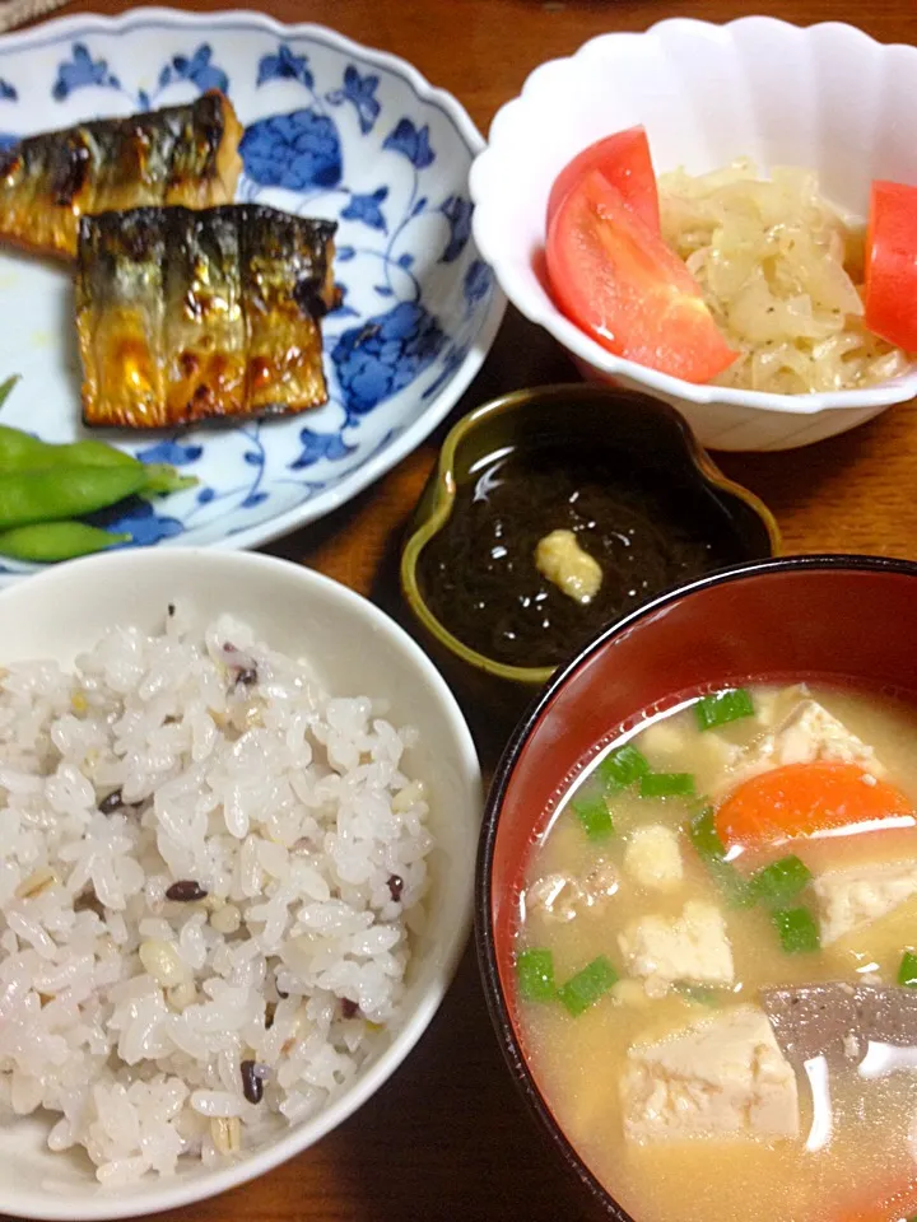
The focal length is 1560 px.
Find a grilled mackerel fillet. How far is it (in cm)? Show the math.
Location: (201, 313)
Edge pixels: (79, 336), (334, 290)
Size in pixels = √((334 − 79)² + (336 − 290)²) = 259 px
Actual size ≈ 6.8 cm
Depth = focal length × actual size ÷ size in pixels = 1560 × 6.8 ÷ 259 = 41.0 cm
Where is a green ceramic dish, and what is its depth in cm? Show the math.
Location: (595, 429)
Edge pixels: (404, 546), (694, 439)
Size in pixels = √((694 − 404)² + (546 − 439)²) = 309 px
Actual size ≈ 7.2 cm
Depth = focal length × actual size ÷ size in pixels = 1560 × 7.2 ÷ 309 = 36.3 cm
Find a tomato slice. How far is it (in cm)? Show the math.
Location: (629, 285)
Edge pixels: (561, 201), (708, 379)
Size in pixels = √((708 − 561)² + (379 − 201)²) = 231 px
Actual size ≈ 5.6 cm
Depth = focal length × actual size ÷ size in pixels = 1560 × 5.6 ÷ 231 = 37.8 cm
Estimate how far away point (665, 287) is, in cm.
37.6
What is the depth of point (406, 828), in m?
0.320
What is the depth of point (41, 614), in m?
0.336
